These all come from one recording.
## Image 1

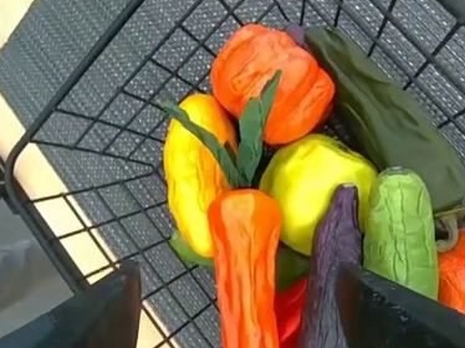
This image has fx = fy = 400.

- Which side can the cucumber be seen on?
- Right
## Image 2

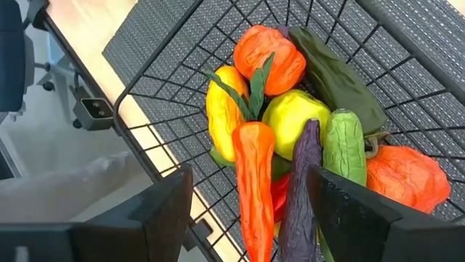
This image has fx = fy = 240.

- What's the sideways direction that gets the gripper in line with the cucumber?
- Right
